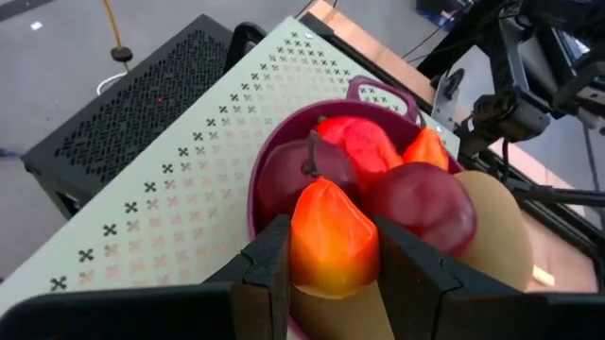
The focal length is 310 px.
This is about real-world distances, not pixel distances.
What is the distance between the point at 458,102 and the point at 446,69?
0.24 metres

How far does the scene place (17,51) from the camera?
1.18 m

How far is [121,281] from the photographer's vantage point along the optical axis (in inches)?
6.02

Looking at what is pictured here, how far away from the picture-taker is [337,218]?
0.306ft

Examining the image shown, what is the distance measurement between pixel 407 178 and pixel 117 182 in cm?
15.7

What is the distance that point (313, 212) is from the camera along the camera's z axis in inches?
3.76

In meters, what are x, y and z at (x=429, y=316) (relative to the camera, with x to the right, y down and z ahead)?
(0.026, 0.030, 0.064)

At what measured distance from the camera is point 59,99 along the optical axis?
1.16 metres

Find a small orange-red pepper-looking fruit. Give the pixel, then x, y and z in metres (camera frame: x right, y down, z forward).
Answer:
(330, 239), at (0.007, 0.019, 0.090)

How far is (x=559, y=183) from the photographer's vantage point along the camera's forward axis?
688 millimetres

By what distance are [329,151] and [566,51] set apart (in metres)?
0.99

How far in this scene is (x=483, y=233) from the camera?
0.14m

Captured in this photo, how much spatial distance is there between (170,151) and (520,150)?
742mm

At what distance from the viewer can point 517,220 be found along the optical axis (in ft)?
0.49

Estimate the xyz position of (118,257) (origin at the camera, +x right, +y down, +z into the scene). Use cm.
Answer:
(-9.6, 4.4, 15.7)

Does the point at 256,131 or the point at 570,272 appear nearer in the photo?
the point at 256,131

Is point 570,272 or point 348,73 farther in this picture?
point 570,272

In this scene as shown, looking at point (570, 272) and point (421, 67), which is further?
point (421, 67)
